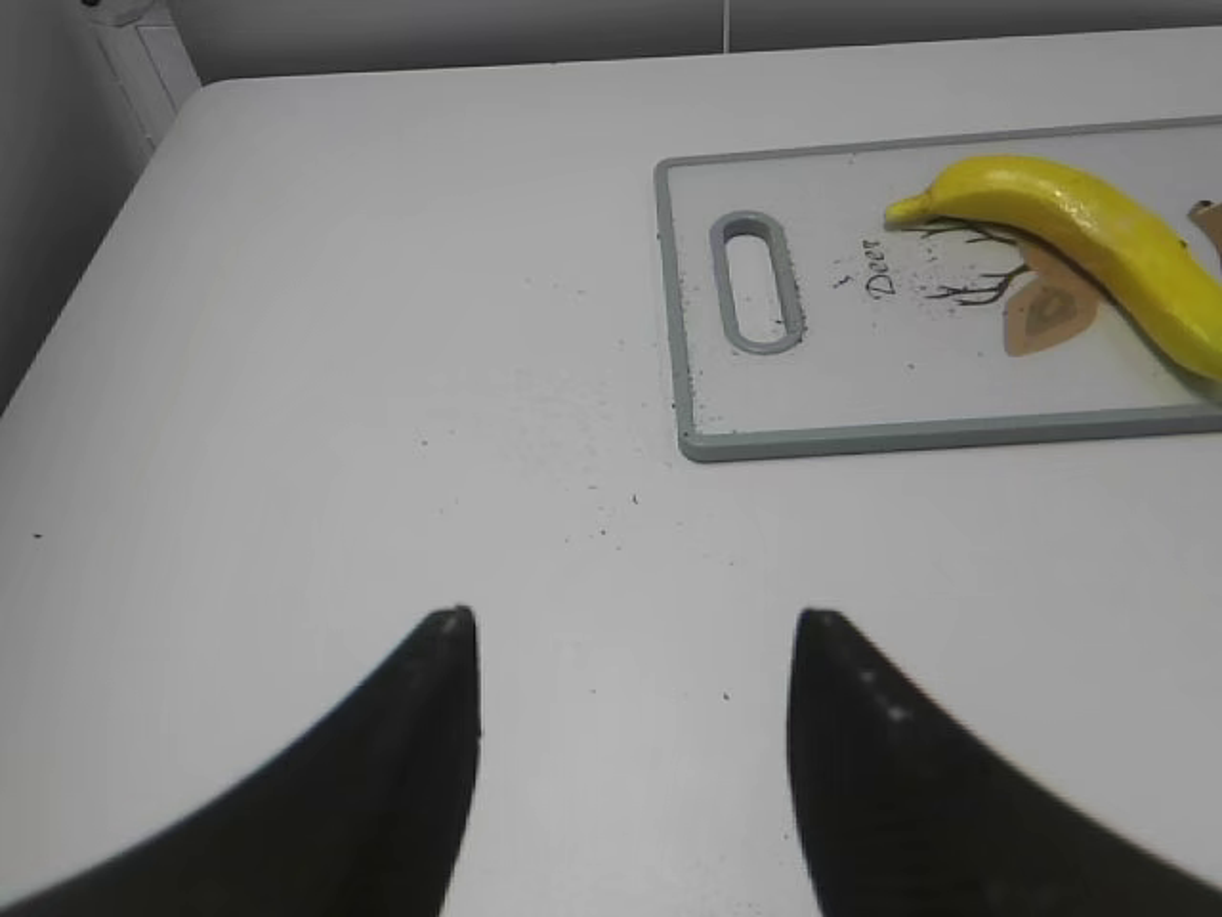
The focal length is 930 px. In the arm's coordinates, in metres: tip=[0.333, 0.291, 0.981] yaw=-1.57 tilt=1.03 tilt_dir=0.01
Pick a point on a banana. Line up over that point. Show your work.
Banana: pixel (1135, 256)
Going straight down, the gripper lands: below the image
Error right in the image ≈ 0.234 m
Error up in the image ≈ 0.294 m
Image right, in the arm's axes = (cos(yaw), sin(yaw)) = (cos(-1.57), sin(-1.57)) = (0.001, -1.000)
Image up, in the arm's axes = (-sin(yaw), cos(yaw)) = (1.000, 0.001)
Move = error right × image right + error up × image up = 0.234 × (0.001, -1.000) + 0.294 × (1.000, 0.001) = (0.294, -0.234) m
New position = tip + move = (0.333, 0.291) + (0.294, -0.234) = (0.627, 0.057) m
Distance to move = √(0.294² + (-0.234)²) = 0.376 m
Already lined up (within 0.02 m)? 0.376 ≥ 0.02, so no
